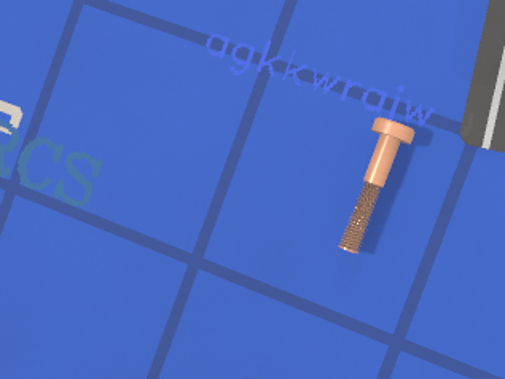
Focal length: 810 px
Find the distance between the spot at pixel (23, 309) and the camera.
Options: 0.417m | 0.207m
Answer:
0.207m
Say the depth of the bolt seen at (375, 177).
Options: 0.116m | 0.184m | 0.073m
Answer:
0.184m
So how far away from us is the spot at pixel (492, 309) in this picture?
Options: 0.088m | 0.128m | 0.186m
Answer:
0.186m
Is the camera more than 0.094m away from the spot at pixel (70, 192)?
Options: No | Yes
Answer:
Yes
what's the real distance the spot at pixel (435, 239) to the bolt seen at (375, 177)
Options: 0.021m | 0.045m | 0.010m | 0.005m
Answer:
0.021m
Estimate how far from the lens the spot at pixel (319, 247) is.
Options: 0.126m | 0.456m | 0.194m | 0.297m
Answer:
0.194m
So how far away from us is the spot at pixel (435, 239) in this picture?
Options: 0.189m | 0.527m | 0.315m
Answer:
0.189m
distance camera the spot at pixel (442, 30)
Options: 0.189m | 0.312m
Answer:
0.189m
